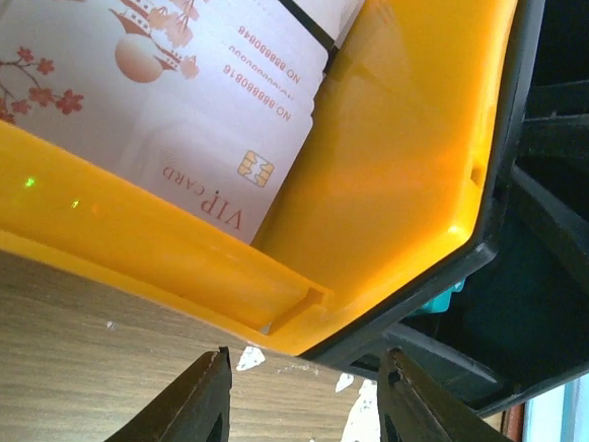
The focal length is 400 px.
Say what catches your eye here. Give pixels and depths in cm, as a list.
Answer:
- orange bin [383, 167]: 11.5 cm

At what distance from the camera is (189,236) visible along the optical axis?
84 millimetres

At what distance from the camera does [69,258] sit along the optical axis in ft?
0.28

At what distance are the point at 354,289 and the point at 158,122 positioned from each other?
0.231 ft

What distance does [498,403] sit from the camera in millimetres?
171

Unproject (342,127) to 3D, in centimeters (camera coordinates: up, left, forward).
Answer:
(3.3, -1.7, 13.9)

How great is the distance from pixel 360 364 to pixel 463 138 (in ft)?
0.25

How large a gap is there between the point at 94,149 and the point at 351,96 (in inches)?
3.40

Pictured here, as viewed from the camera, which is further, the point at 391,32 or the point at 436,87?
the point at 391,32

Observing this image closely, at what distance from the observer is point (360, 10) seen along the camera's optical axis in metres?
0.16

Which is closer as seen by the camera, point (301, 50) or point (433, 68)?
point (433, 68)

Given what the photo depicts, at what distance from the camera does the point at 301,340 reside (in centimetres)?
11.2

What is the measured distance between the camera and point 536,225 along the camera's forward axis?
13.5 centimetres

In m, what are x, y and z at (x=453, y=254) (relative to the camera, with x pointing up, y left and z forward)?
(-0.008, -0.039, 0.096)

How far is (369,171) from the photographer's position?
11.9 cm

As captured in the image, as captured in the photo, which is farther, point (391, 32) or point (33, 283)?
point (391, 32)

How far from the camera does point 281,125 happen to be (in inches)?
5.34

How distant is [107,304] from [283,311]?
55 mm
